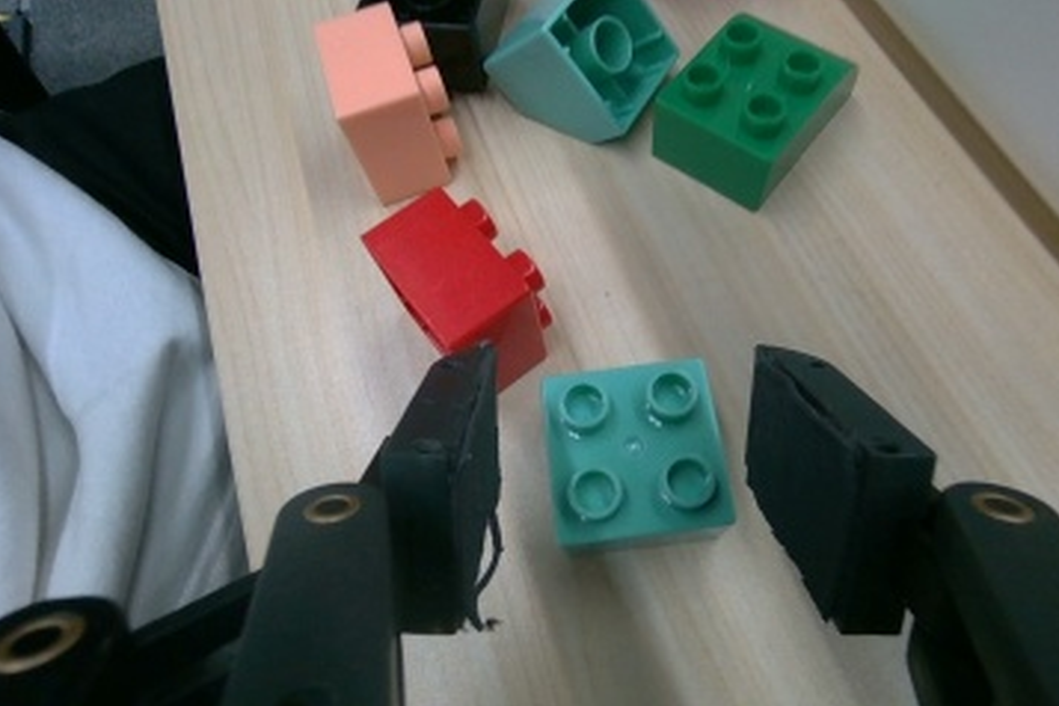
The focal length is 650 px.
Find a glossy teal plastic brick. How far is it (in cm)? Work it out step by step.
Location: (642, 482)
Opposite edges: (625, 370), (647, 541)
Apparent span = √((647 − 625)² + (541 − 370)²) = 172 px
Real span ≈ 3.1 cm
Depth = focal length × real span ÷ apparent span = 650 × 3.1 ÷ 172 = 11.7 cm
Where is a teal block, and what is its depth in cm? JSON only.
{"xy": [579, 63], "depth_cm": 15.8}
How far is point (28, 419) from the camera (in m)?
0.179
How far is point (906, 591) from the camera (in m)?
0.072
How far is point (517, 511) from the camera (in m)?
0.133
